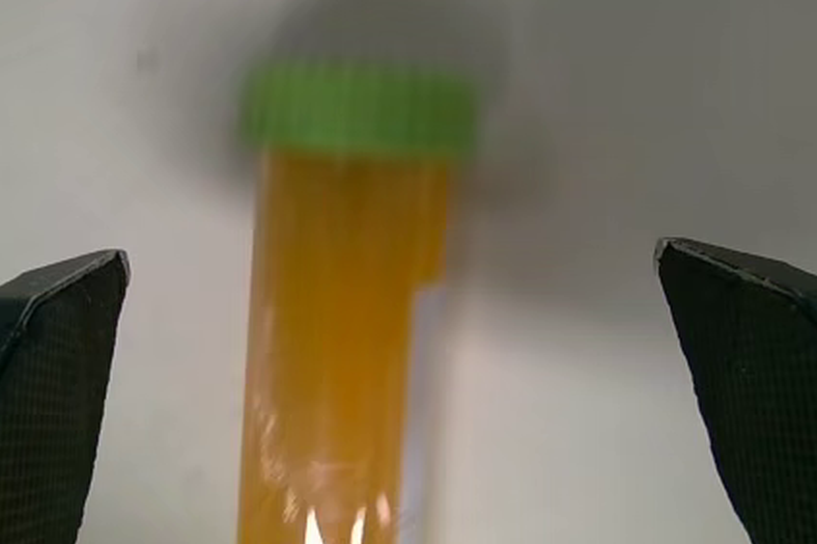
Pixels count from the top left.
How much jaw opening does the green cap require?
It's about 1.3 cm across.
